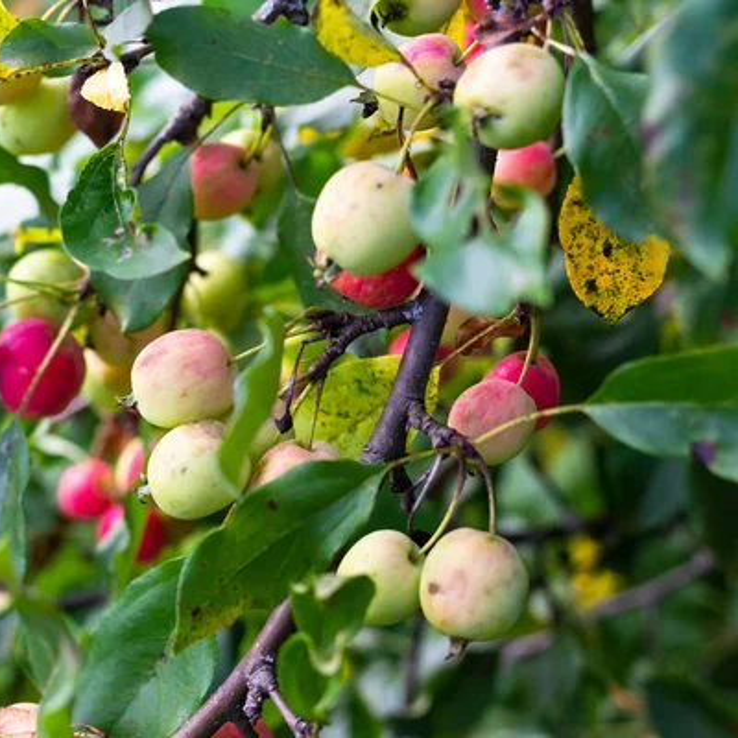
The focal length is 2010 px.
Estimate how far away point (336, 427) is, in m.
0.599
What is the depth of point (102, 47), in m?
0.568
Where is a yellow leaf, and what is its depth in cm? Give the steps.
Position in the image: (607, 261)
Opposite edges: (561, 205), (642, 301)
Span in pixels = √((642 - 561)² + (301 - 205)²) = 126 px
Actual span ≈ 3.5 cm
Depth = focal length · actual span / span in pixels = 2010 · 3.5 / 126 = 55.8 cm
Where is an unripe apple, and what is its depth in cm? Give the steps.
Position in the image: (366, 218)
Opposite edges: (360, 163), (369, 273)
Span in pixels = √((369 - 360)² + (273 - 163)²) = 110 px
Actual span ≈ 2.8 cm
Depth = focal length · actual span / span in pixels = 2010 · 2.8 / 110 = 51.2 cm
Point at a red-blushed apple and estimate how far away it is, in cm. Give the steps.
Position in the image: (473, 585)
Opposite edges: (465, 528), (480, 639)
Span in pixels = √((480 - 465)² + (639 - 528)²) = 112 px
Actual span ≈ 2.8 cm
Depth = focal length · actual span / span in pixels = 2010 · 2.8 / 112 = 50.2 cm
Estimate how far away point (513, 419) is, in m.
0.545
